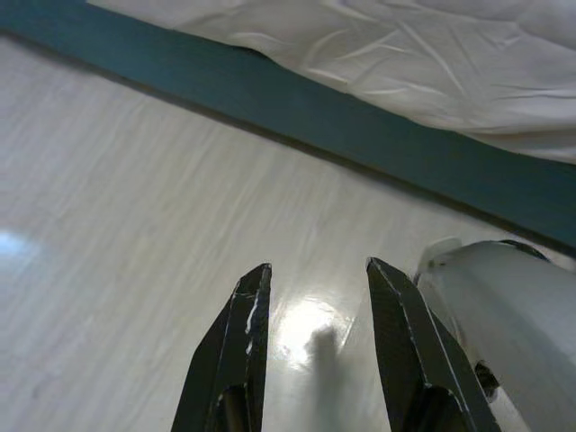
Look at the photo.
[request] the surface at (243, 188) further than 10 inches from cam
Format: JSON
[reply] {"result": true}
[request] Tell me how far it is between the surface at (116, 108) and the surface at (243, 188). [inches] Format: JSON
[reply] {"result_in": 12.0}
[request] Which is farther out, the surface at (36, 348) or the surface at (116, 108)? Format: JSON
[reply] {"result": "surface at (116, 108)"}
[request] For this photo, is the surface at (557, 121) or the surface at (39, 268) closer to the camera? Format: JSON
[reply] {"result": "surface at (557, 121)"}
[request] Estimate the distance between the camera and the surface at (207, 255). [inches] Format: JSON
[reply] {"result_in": 22.9}
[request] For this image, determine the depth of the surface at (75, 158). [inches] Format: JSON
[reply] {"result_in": 26.0}
